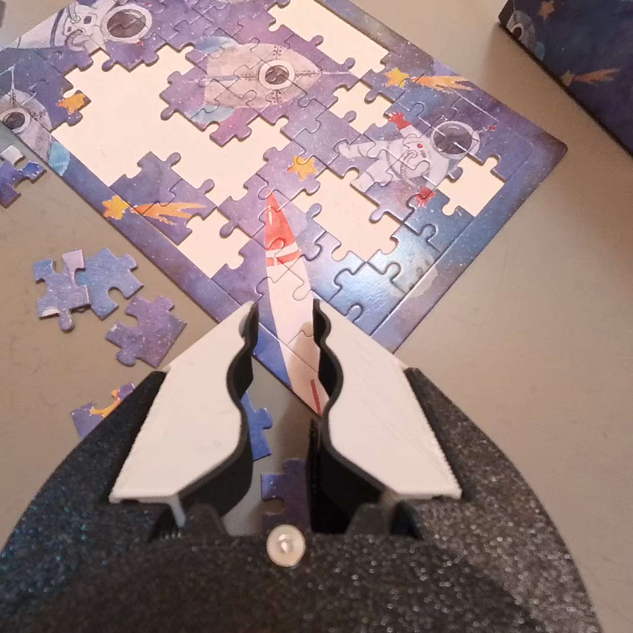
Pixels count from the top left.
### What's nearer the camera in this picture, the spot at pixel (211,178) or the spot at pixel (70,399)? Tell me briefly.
Going with the spot at pixel (70,399).

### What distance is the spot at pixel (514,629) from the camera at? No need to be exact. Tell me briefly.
It's roughly 4cm from the lens.

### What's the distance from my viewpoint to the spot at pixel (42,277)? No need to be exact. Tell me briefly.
I'd estimate 16cm.

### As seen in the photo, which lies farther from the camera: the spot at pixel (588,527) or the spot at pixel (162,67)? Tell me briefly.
Probably the spot at pixel (162,67).

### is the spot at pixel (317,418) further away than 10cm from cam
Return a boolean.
true

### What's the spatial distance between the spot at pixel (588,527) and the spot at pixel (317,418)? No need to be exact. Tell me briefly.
Looks like 13cm.

